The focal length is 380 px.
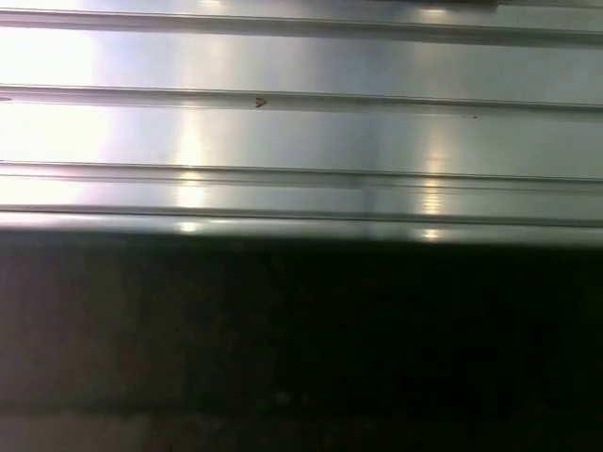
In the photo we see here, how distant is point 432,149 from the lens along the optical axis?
0.201 m

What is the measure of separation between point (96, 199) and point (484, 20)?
228 millimetres

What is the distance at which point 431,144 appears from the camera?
20.1cm

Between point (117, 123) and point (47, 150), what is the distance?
0.040 metres

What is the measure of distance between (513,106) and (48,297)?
332 millimetres

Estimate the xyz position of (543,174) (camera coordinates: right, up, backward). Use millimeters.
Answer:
(132, 30, -201)

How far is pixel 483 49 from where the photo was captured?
198 mm

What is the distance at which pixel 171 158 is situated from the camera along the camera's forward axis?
0.199 meters

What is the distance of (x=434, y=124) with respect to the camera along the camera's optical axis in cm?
20.0

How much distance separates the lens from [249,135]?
0.200 metres

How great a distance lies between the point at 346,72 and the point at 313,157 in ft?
0.158

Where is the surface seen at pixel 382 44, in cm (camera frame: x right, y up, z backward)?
(4.4, 9.9, -19.7)

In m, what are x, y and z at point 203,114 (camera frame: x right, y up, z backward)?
(-0.052, 0.062, -0.200)

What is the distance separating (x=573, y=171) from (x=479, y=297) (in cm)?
14.5

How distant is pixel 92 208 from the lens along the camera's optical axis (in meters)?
0.197

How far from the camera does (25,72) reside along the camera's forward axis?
0.195 metres

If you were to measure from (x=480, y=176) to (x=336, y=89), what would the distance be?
0.091 metres

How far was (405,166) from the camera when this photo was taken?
200 millimetres
